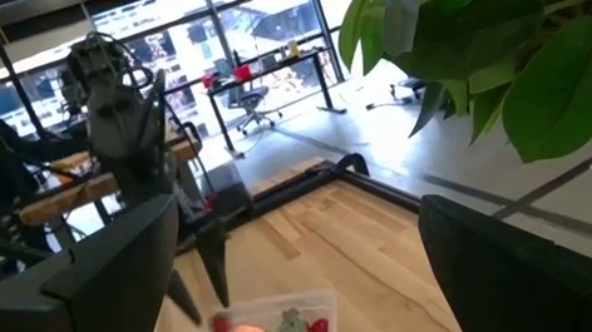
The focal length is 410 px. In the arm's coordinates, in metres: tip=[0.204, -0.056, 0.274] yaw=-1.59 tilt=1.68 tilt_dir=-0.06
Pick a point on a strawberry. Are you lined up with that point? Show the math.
Strawberry: pixel (319, 327)
Going straight down, the gripper lands: below the picture
Gap right in the picture ≈ -0.043 m
Gap up in the picture ≈ 0.276 m
Picture right, in the arm's axes = (cos(yaw), sin(yaw)) = (cos(-1.59), sin(-1.59)) = (-0.019, -1.000)
Picture up, in the arm's axes = (-sin(yaw), cos(yaw)) = (1.000, -0.019)
Move = gap right × picture right + gap up × picture up = -0.043 × (-0.019, -1.000) + 0.276 × (1.000, -0.019) = (0.277, 0.038) m
Target = tip + move = (0.204, -0.056) + (0.277, 0.038) = (0.481, -0.018) m
Length of the move = √(0.277² + 0.038²) = 0.280 m
Lined up (within 0.02 m)? 0.280 ≥ 0.02, so no
